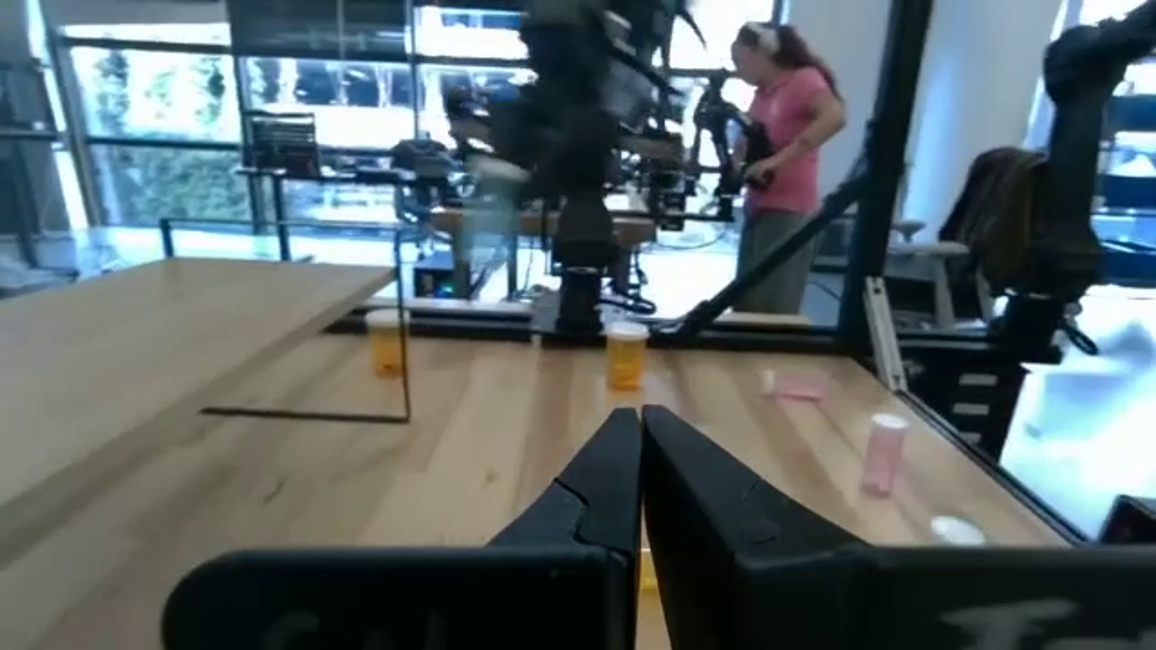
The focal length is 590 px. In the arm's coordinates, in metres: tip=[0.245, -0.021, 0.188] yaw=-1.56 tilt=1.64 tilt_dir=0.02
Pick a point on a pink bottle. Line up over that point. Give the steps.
Pink bottle: at (889, 425)
Spot straight below the gripper: below the image
Error right in the image: about 0.231 m
Error up in the image: about 0.311 m
Image right, in the arm's axes = (cos(yaw), sin(yaw)) = (cos(-1.56), sin(-1.56)) = (0.011, -1.000)
Image up, in the arm's axes = (-sin(yaw), cos(yaw)) = (1.000, 0.011)
Move = error right * image right + error up * image up = 0.231 * (0.011, -1.000) + 0.311 * (1.000, 0.011) = (0.314, -0.228) m
New position = tip + move = (0.245, -0.021) + (0.314, -0.228) = (0.559, -0.249) m
Length of the move = sqrt(0.314^2 + (-0.228)^2) = 0.388 m
Lined up before the move (within 0.02 m)? 0.388 >= 0.02, so no
